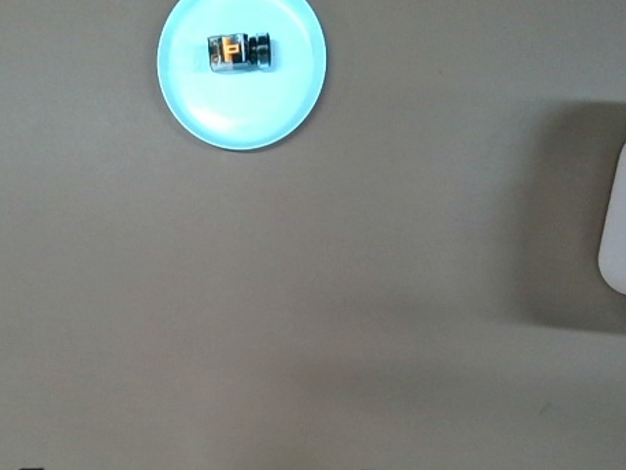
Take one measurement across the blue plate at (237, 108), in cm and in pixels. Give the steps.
Real span ≈ 18.4 cm
Edge pixels: (158, 60), (325, 60)
Span in pixels = 325 - 158 = 167 px
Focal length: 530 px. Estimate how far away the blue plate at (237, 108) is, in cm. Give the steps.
Distance from the camera = focal length * real span / span in pixels = 530 * 18.4 / 167 = 58.4 cm
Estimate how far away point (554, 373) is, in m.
0.643
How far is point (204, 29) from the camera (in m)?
0.584
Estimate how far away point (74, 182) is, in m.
0.632
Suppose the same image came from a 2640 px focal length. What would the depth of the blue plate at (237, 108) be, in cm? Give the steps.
Distance from the camera = focal length * real span / span in pixels = 2640 * 18.4 / 167 = 290.9 cm
